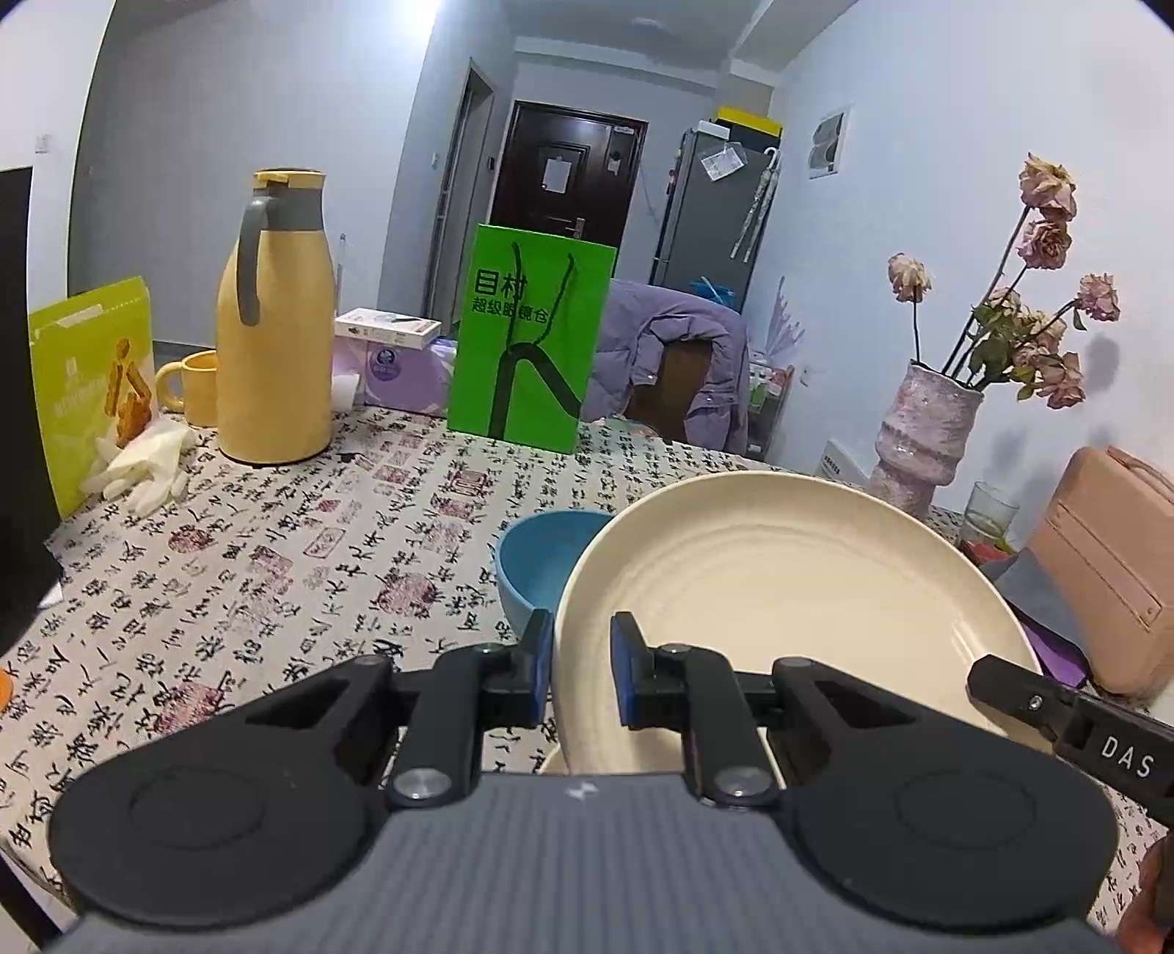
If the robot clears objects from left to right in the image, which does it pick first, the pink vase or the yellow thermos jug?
the yellow thermos jug
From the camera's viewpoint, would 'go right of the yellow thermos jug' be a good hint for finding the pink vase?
yes
